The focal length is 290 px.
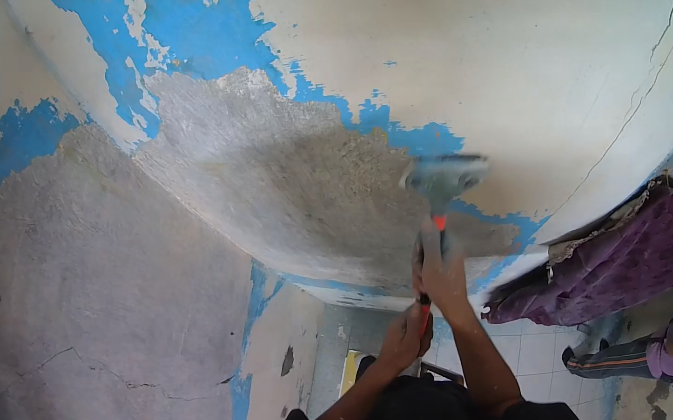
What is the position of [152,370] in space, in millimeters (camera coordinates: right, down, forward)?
(-445, 389, 501)

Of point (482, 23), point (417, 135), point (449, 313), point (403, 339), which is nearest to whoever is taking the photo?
point (482, 23)

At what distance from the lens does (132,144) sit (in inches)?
16.25

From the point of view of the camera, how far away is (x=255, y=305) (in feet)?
3.379

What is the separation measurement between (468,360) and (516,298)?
1.479 ft

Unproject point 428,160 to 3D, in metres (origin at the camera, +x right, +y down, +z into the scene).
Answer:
(0.103, -0.056, 0.306)

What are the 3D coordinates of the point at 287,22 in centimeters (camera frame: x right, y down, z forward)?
(-4.0, -14.5, 18.6)

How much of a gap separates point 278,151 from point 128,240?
0.397m

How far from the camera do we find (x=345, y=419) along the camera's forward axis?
377mm

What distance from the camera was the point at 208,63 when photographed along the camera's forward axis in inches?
9.19

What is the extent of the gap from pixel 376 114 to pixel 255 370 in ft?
3.671

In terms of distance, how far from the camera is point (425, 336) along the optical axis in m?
0.400

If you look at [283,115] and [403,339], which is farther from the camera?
[403,339]

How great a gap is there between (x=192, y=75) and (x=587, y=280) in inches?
34.94

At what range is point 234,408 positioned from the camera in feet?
2.683

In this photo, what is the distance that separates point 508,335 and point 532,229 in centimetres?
169.0

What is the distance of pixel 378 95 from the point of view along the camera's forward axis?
0.243 metres

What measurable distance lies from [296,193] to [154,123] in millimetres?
255

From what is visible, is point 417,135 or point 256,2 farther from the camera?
point 417,135

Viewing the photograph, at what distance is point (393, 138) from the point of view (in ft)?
0.962

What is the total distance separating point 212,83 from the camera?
0.851ft

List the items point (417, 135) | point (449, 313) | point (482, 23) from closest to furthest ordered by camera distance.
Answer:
point (482, 23), point (417, 135), point (449, 313)

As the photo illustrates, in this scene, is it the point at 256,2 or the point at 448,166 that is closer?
the point at 256,2
